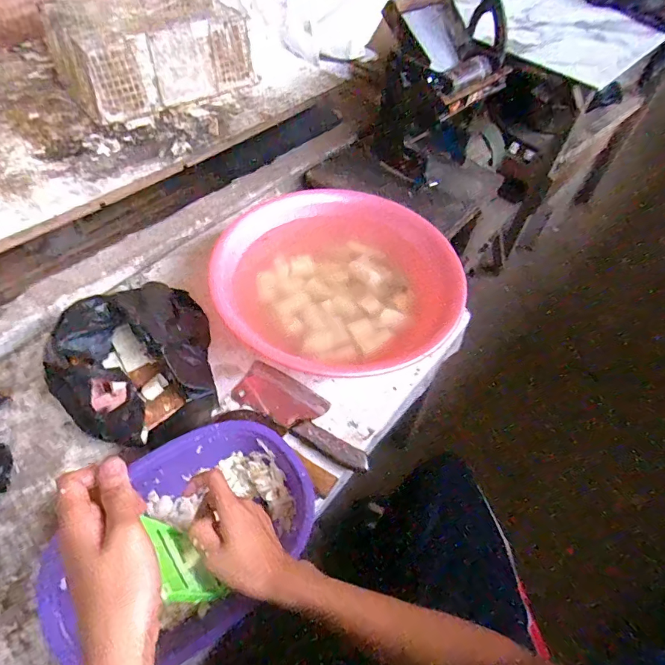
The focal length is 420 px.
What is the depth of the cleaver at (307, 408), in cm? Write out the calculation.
Opposite edges: (236, 385), (368, 465)
Actual size: about 24.2 cm
Size in the image = sqrt((368 - 236)^2 + (465 - 385)^2) = 154 px
Distance from the camera = focal length * actual size / size in the image = 420 * 24.2 / 154 = 66.0 cm
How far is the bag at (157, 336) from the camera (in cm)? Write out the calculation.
Opposite edges: (42, 364), (209, 364)
Actual size: about 25.0 cm
Size in the image = 209 - 42 = 167 px
Distance from the camera = focal length * actual size / size in the image = 420 * 25.0 / 167 = 62.9 cm
